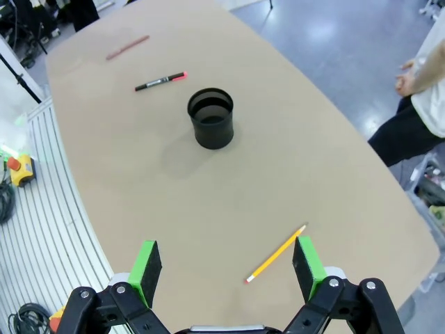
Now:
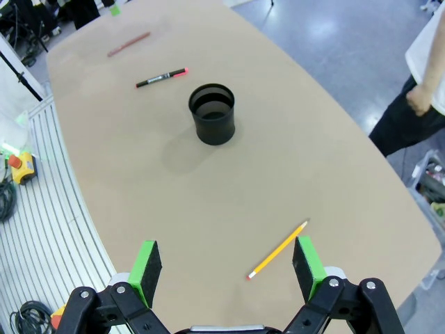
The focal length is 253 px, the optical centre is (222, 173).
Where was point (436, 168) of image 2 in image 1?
[434, 172]
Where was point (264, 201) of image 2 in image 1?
[262, 205]
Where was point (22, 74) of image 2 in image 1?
[21, 75]
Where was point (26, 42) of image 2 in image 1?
[25, 44]
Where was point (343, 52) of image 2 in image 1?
[341, 55]
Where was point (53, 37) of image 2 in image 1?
[53, 38]
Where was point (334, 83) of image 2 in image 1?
[333, 86]
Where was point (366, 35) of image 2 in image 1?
[365, 38]
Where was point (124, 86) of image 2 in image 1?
[123, 89]
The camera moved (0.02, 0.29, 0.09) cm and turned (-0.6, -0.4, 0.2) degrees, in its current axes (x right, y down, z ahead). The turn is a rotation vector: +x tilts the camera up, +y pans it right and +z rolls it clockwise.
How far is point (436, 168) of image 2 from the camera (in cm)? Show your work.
Same point in image 1: (434, 172)
Lens distortion: too large to triangulate
Depth: about 118.1 cm
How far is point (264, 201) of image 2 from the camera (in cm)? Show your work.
Same point in image 1: (262, 205)
Lens distortion: small
Corrected for the turn = (262, 205) rotated by (0.6, 0.4, -0.2) degrees = (264, 202)
Parallax in y = 202 - 201 = 1 px, too small to triangulate
Depth: about 47.2 cm
